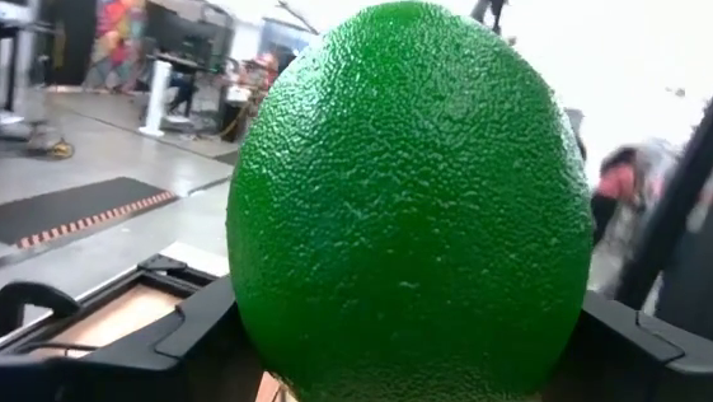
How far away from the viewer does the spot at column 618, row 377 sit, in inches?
2.6
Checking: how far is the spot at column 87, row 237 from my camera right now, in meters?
2.457
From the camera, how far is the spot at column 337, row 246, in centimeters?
6.5
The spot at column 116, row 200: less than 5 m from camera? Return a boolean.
True
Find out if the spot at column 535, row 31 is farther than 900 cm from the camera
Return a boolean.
False
